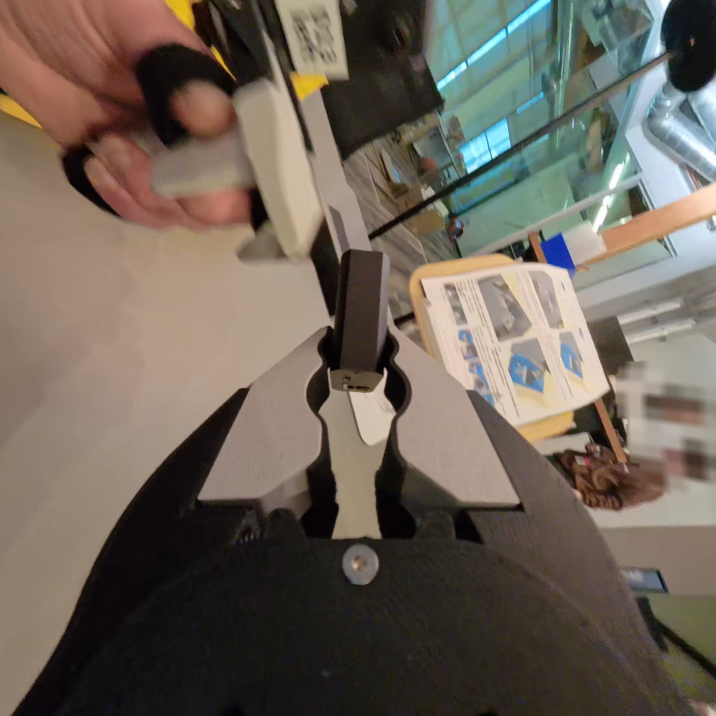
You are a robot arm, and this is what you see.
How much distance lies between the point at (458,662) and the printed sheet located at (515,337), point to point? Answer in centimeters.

Straight line: 57.0 cm.

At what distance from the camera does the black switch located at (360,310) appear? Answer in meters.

0.116 m or so.

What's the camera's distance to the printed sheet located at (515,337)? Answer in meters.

I'd say 0.537 m.

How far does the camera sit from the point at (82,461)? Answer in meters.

The depth is 0.227 m.

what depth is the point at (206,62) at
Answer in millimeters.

It's roughly 107 mm from the lens.

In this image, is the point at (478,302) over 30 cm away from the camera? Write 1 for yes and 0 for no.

1

